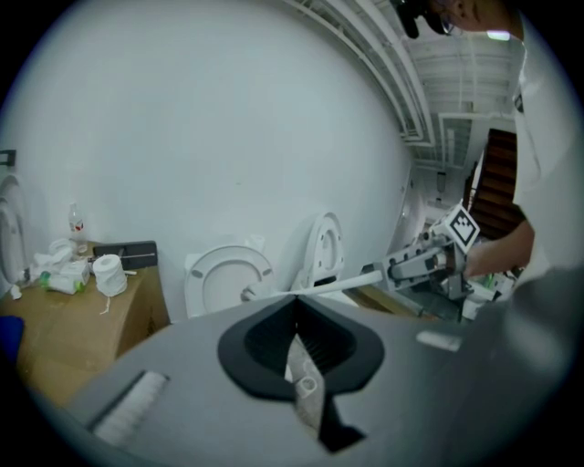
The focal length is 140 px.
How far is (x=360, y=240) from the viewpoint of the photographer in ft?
5.31

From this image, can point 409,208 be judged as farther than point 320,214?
Yes

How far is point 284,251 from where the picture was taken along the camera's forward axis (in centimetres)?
99.6

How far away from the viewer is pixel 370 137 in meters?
1.22

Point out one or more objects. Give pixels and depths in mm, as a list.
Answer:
- toilet [313, 260]: 883 mm

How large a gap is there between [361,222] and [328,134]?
102.4 cm

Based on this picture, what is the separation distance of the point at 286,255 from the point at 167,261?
2.531ft

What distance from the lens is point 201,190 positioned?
60.1cm

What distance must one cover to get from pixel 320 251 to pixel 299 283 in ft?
0.96

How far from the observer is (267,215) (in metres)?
0.84

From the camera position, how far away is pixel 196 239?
0.65 m

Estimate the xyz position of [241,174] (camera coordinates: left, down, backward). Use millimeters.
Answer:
(279, -300, -691)

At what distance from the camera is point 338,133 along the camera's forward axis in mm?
969

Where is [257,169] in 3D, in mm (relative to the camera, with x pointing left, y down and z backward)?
(199, -345, -731)

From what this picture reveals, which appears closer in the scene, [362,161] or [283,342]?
[283,342]

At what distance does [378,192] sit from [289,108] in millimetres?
1462

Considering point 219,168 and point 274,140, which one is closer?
point 219,168

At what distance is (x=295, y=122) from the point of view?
0.76 meters
